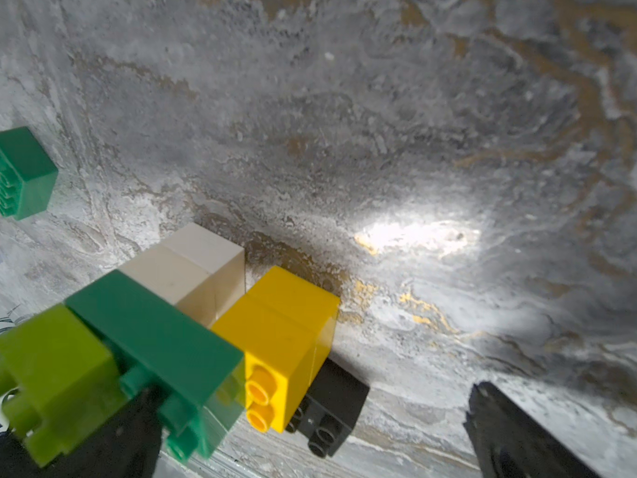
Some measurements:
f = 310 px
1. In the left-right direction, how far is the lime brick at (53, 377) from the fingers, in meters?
left: 0.078
